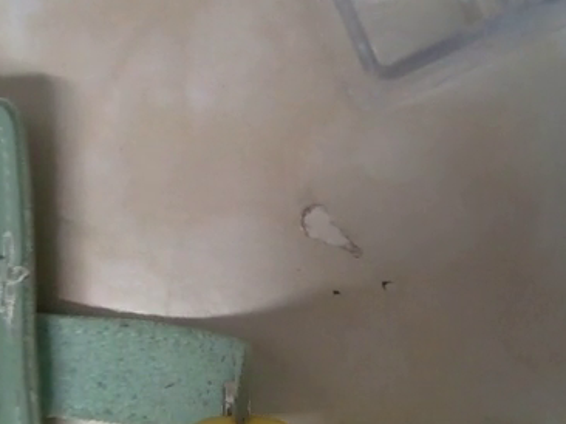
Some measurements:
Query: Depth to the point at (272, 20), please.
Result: 10.4 centimeters
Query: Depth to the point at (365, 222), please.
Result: 10.4 centimeters
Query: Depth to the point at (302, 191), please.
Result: 10.6 centimeters
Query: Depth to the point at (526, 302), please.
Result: 10.0 centimeters
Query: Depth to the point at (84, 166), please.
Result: 11.5 centimeters
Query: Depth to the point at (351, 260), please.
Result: 10.6 centimeters
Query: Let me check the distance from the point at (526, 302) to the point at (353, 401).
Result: 3.4 centimeters
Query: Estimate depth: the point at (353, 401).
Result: 10.8 centimeters
